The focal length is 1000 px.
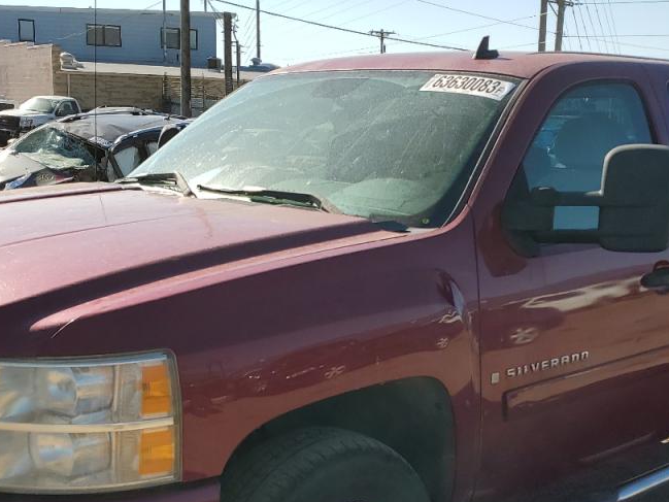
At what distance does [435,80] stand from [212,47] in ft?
207

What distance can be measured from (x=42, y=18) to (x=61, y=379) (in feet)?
215

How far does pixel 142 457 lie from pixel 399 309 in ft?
2.80

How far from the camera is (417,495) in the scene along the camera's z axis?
9.23 feet

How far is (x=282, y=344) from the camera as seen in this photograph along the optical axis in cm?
247

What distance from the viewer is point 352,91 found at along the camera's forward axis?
12.4 feet

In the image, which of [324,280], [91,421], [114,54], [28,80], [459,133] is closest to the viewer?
[91,421]

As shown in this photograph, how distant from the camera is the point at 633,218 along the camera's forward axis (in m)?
2.99

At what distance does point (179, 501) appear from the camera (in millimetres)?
2279

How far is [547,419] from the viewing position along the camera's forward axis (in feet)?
10.7

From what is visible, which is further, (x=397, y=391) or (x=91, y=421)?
(x=397, y=391)

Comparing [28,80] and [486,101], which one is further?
[28,80]

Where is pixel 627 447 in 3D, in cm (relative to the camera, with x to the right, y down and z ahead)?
(111, 75, 374)

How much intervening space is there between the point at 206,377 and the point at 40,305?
41cm

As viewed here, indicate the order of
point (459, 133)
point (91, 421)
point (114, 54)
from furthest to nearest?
1. point (114, 54)
2. point (459, 133)
3. point (91, 421)

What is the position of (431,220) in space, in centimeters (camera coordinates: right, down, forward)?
(30, -9, 306)

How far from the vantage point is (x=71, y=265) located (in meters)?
2.54

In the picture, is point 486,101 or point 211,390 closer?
point 211,390

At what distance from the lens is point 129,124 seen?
57.6 feet

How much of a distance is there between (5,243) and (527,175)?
1.64 m

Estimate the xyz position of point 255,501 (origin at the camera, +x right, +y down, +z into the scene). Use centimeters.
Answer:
(-20, 62, 243)

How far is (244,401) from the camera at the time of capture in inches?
94.3

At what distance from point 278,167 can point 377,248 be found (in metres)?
0.87
